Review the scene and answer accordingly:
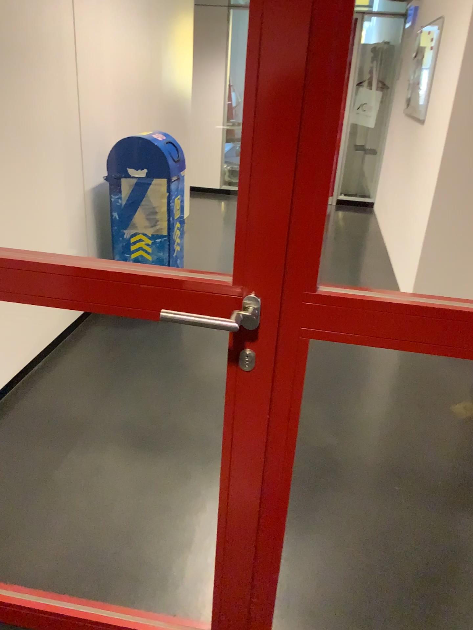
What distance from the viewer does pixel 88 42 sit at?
2.83m

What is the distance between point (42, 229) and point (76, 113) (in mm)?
698

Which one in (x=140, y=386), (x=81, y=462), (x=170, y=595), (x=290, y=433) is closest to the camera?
(x=290, y=433)

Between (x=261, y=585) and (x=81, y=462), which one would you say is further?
(x=81, y=462)

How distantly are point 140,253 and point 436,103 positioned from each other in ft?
7.11

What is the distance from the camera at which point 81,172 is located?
2951mm

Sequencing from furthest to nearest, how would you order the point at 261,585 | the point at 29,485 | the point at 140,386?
the point at 140,386 → the point at 29,485 → the point at 261,585

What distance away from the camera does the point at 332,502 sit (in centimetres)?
197

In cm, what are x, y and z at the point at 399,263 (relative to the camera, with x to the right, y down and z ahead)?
(117, -36, 379)

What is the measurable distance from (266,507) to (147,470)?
1.04 m

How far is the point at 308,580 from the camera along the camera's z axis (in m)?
1.66

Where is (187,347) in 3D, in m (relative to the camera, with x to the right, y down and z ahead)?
(-0.29, 0.20, 3.05)

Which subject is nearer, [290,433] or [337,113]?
[337,113]

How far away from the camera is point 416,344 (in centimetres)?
93

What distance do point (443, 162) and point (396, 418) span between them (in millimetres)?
1810

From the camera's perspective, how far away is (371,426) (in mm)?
2438

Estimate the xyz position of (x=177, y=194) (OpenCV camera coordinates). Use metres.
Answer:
(-0.35, -0.70, 3.09)

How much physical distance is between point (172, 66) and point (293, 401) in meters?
4.10

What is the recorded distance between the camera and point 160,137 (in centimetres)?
315

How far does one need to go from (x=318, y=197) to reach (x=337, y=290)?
0.60ft

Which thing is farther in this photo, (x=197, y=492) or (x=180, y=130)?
(x=180, y=130)

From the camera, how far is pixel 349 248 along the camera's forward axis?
2090 millimetres

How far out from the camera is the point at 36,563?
165 centimetres
